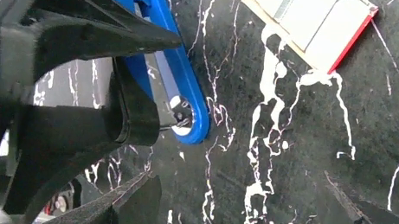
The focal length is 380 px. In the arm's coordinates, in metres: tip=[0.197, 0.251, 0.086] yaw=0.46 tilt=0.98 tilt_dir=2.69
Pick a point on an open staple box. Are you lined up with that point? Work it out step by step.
Open staple box: pixel (301, 1)
Spot straight below the gripper: (329, 152)
Offset right in the picture ≈ -0.010 m
Offset up in the picture ≈ 0.077 m
Picture right, in the arm's axes = (cos(yaw), sin(yaw)) = (cos(0.46), sin(0.46)) = (0.896, 0.444)
Picture up, in the arm's axes = (-sin(yaw), cos(yaw)) = (-0.444, 0.896)
Move = offset right × picture right + offset up × picture up = -0.010 × (0.896, 0.444) + 0.077 × (-0.444, 0.896) = (-0.043, 0.065) m
Target = tip + move = (0.197, 0.251) + (-0.043, 0.065) = (0.154, 0.316) m
Length of the move = √((-0.043)² + 0.065²) = 0.078 m
Lined up (within 0.02 m)? 0.078 ≥ 0.02, so no
